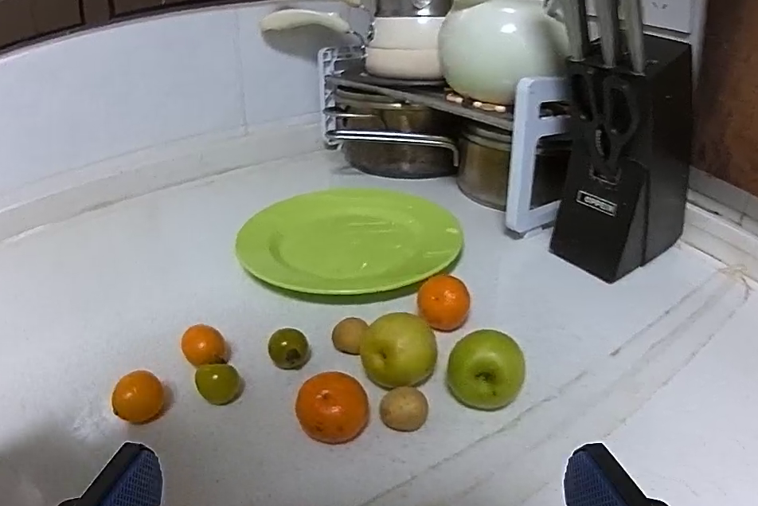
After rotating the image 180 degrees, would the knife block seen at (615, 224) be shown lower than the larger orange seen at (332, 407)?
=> yes
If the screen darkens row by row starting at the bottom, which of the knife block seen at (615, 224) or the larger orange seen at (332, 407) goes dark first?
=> the larger orange
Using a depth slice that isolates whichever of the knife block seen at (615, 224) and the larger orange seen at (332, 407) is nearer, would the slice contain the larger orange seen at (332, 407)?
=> yes
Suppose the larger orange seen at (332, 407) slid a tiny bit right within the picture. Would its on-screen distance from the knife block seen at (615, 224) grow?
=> no
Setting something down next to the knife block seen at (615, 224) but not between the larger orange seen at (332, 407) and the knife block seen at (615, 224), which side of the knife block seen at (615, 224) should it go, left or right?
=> right
